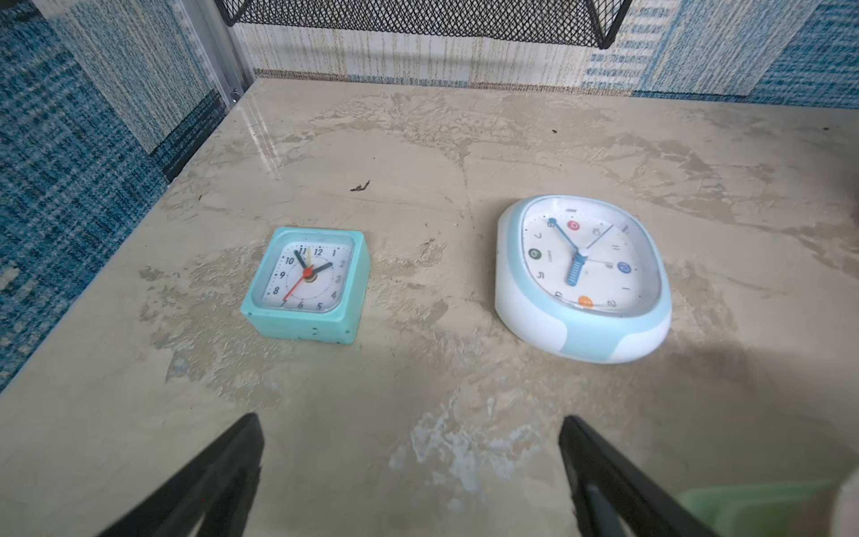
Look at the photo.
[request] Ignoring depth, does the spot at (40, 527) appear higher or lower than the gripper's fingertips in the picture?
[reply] lower
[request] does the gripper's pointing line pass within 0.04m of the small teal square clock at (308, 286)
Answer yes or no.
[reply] no
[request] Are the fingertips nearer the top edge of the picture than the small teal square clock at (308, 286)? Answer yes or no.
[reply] no
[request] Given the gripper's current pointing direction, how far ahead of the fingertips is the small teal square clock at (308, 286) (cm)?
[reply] 8.2
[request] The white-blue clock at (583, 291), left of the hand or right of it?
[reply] right
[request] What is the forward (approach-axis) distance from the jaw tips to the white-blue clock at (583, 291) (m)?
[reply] 0.076
